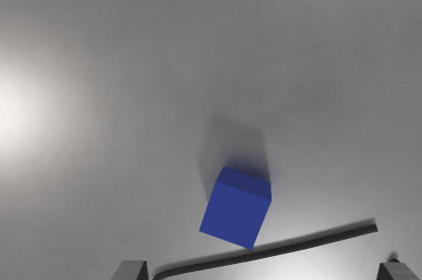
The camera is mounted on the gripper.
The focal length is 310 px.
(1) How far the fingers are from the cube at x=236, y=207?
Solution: 3.2 in.
